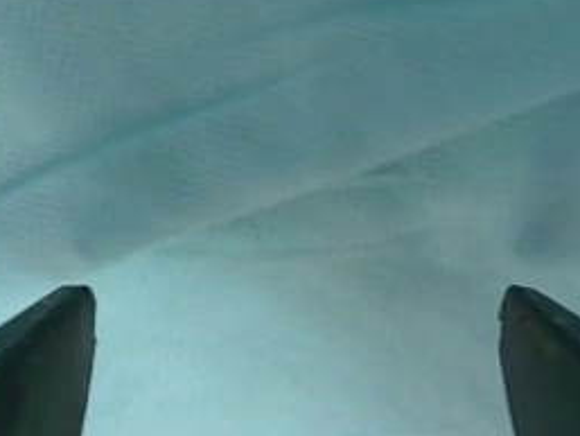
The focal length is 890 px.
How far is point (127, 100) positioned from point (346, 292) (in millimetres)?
55

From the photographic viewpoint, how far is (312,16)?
0.430 ft

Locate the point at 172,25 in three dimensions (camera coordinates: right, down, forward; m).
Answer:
(-0.018, -0.029, 0.134)

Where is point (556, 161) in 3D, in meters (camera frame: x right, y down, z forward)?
(0.044, -0.009, 0.146)

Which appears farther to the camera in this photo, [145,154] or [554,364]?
[145,154]

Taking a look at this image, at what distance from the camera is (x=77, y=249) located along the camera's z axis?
164mm

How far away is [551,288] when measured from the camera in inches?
6.47

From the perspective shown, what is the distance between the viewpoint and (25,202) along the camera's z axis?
15.7 centimetres

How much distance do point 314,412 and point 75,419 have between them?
0.063m

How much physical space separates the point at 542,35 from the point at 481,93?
13 millimetres

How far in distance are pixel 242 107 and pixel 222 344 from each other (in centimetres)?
5.7

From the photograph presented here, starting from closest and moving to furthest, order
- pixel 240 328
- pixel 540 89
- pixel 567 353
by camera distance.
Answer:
pixel 567 353 < pixel 540 89 < pixel 240 328

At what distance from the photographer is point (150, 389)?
18.8 centimetres

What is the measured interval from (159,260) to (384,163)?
0.047 meters

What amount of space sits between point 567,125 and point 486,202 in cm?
2.0

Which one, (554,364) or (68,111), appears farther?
(68,111)

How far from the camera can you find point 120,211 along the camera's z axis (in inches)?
6.20

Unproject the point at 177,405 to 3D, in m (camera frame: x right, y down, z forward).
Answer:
(-0.024, 0.040, 0.191)

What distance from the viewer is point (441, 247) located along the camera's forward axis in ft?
0.523

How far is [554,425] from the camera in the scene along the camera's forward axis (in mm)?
122

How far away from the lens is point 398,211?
15.5 centimetres

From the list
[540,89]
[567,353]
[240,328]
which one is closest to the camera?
[567,353]

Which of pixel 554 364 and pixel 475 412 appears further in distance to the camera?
pixel 475 412
